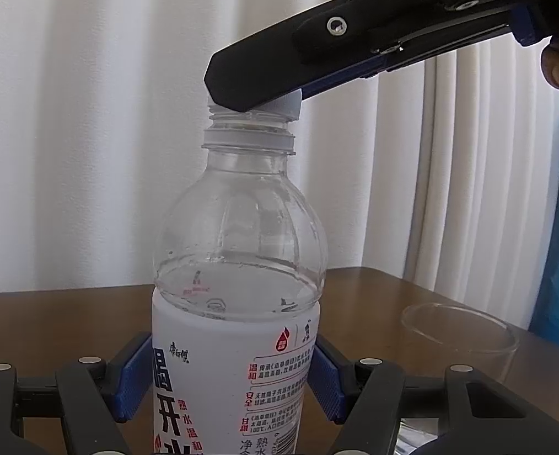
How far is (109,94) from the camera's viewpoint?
1.420 feet

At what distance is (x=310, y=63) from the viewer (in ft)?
0.328

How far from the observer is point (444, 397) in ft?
0.280

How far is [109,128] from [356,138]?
375 millimetres

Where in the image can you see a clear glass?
[458, 340]

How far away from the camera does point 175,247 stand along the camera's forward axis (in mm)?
123

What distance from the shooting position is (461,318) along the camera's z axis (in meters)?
0.467

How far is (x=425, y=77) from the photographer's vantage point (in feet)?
2.296

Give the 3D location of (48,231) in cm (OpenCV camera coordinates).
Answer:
(-26.9, 0.3, 43.2)

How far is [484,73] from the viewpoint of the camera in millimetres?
756

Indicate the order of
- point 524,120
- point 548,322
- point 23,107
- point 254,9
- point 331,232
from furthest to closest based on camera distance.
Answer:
point 548,322 → point 524,120 → point 331,232 → point 254,9 → point 23,107

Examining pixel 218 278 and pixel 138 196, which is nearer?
pixel 218 278

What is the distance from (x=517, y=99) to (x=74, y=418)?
1091mm

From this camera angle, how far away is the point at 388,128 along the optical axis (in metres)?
0.689

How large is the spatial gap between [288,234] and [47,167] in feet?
1.332

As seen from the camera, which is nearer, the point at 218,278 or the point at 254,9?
the point at 218,278

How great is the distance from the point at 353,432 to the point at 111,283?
0.466 m

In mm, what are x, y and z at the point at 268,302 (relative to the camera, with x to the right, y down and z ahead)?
(-3, 22, 119)
